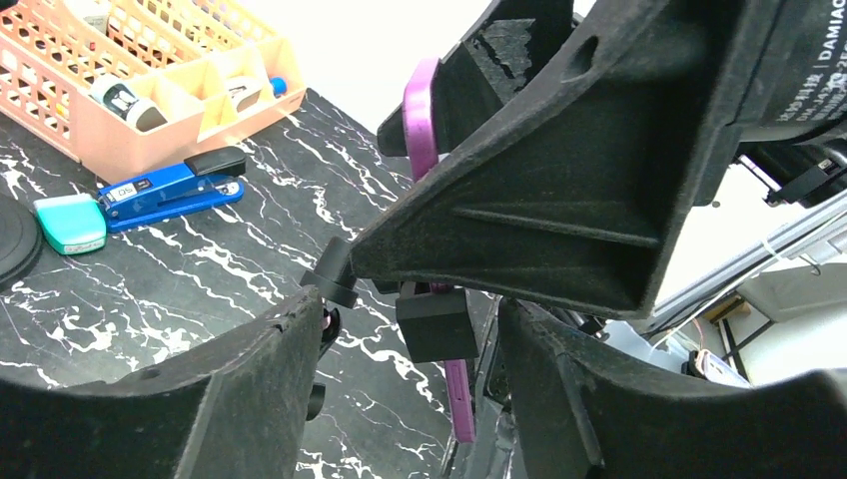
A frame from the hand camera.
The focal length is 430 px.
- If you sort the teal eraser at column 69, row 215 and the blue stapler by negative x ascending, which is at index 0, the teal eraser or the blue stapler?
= the blue stapler
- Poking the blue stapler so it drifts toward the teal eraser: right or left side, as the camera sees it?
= right
